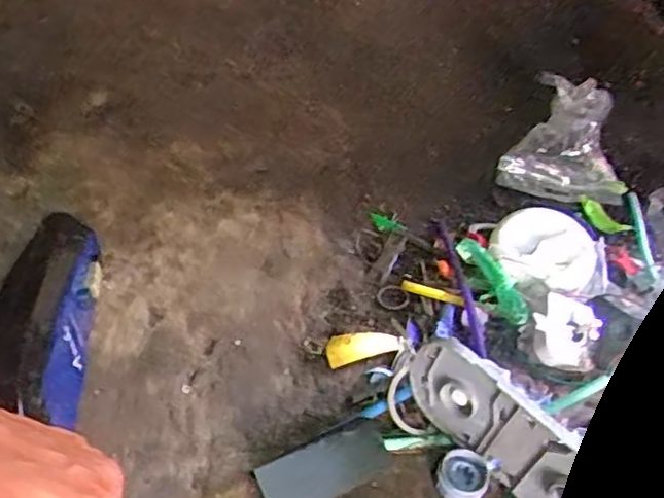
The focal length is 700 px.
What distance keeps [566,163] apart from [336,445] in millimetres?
398

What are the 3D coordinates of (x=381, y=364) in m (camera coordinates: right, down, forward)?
(0.040, 0.095, 0.572)

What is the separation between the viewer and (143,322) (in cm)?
60.2

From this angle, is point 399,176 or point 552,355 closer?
point 552,355

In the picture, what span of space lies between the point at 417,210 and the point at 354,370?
214 mm

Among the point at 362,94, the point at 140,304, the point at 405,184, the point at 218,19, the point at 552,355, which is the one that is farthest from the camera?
the point at 218,19

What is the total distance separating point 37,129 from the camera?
780 mm

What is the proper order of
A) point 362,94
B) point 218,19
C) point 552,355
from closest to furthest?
1. point 552,355
2. point 362,94
3. point 218,19

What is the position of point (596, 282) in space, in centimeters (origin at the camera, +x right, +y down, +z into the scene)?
(24.4, 3.1, 64.5)

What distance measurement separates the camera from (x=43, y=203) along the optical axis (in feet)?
2.247

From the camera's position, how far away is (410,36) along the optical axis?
906 mm

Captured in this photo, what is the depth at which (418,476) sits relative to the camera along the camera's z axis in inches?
20.31

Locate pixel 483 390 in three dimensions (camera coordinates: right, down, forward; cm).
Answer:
(10.5, 9.8, 48.6)

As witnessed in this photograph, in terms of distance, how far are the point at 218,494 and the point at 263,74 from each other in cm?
55.5

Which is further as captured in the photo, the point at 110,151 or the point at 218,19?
the point at 218,19

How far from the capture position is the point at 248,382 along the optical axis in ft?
1.853

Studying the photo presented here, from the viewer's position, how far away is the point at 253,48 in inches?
36.39

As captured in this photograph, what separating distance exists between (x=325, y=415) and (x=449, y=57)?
0.522m

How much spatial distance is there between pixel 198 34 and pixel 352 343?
569 millimetres

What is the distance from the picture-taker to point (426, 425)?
0.535m

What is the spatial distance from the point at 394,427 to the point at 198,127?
1.449 feet

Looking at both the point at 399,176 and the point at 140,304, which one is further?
the point at 399,176

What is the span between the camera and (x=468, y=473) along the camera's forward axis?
1.671ft
